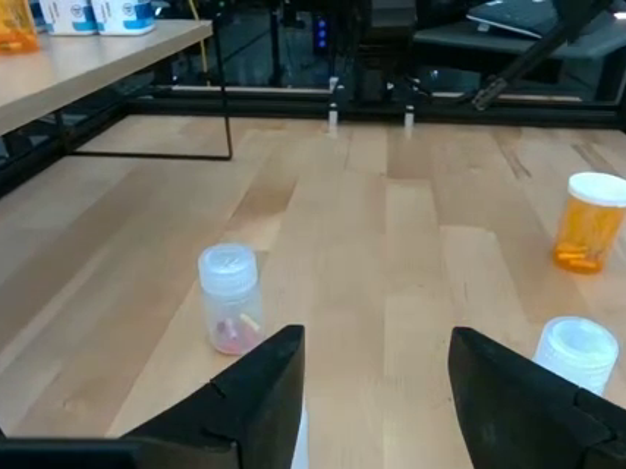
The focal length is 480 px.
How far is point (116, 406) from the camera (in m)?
0.257
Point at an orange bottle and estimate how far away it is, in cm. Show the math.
Position in the image: (601, 200)
Edges: (583, 272), (605, 175)
Size in the image = sqrt((605 - 583)^2 + (272 - 175)^2) = 99 px
True size ≈ 7.4 cm
Distance from the camera = focal length * true size / size in the image = 480 * 7.4 / 99 = 35.9 cm
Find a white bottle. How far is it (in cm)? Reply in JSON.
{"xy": [129, 21], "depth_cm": 38.2}
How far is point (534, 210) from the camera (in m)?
0.460
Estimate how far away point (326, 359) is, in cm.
28.9
